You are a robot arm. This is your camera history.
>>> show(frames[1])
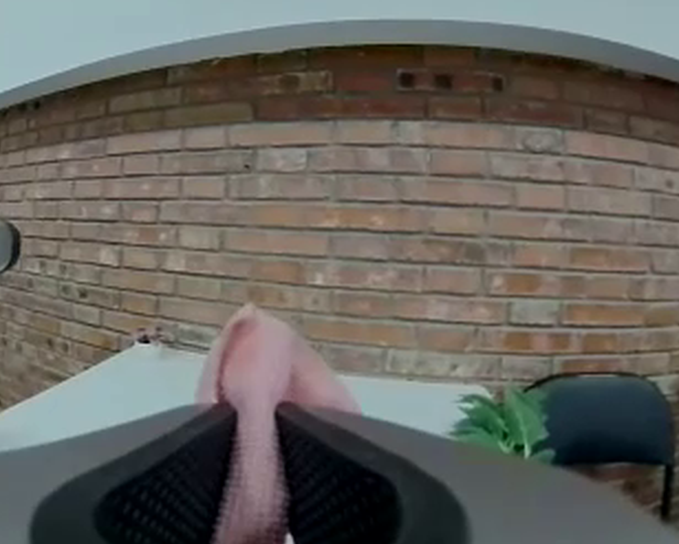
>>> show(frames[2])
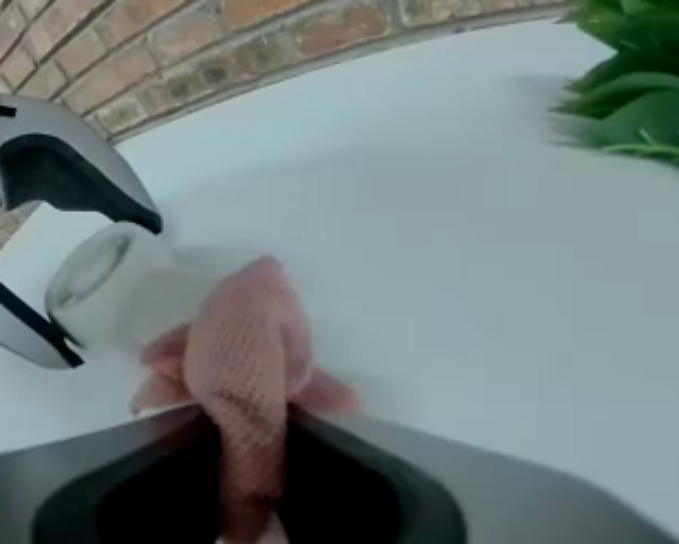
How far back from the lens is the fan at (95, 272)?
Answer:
~13 cm
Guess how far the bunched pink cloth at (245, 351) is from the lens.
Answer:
~9 cm
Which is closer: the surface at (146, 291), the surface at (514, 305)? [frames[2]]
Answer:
The surface at (514, 305)
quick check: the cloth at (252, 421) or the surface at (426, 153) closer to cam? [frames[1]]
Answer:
The cloth at (252, 421)
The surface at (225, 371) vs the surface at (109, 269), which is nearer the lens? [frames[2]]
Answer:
The surface at (225, 371)
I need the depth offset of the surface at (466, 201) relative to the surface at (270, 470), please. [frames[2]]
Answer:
~7 cm
